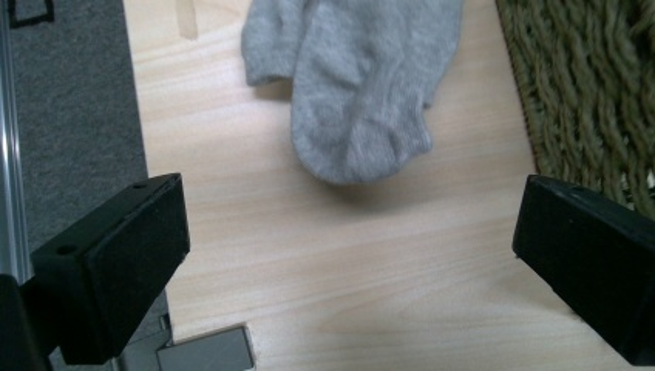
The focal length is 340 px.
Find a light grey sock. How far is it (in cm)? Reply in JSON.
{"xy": [379, 48], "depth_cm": 15.4}
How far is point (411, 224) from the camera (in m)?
0.169
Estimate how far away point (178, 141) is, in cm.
17.3
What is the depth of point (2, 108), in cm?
81.9
